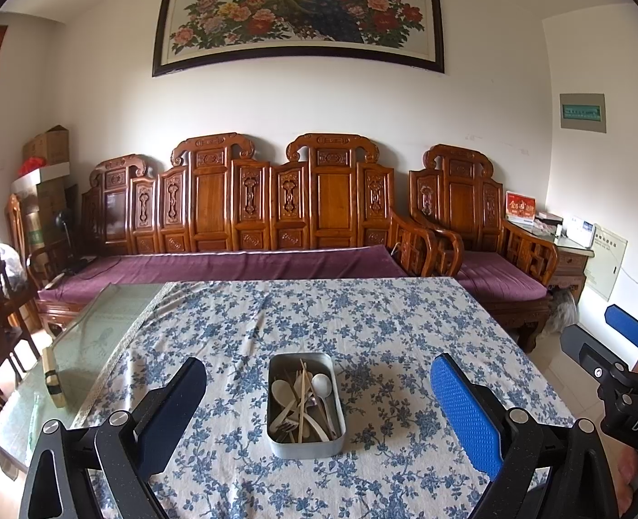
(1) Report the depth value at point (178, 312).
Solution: I'd say 73.5 cm.
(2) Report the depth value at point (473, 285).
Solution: I'd say 108.8 cm.
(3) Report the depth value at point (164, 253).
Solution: I'd say 150.9 cm.
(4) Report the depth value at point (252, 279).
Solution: I'd say 117.9 cm.
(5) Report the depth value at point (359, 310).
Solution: I'd say 76.9 cm.
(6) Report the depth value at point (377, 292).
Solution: I'd say 87.2 cm.
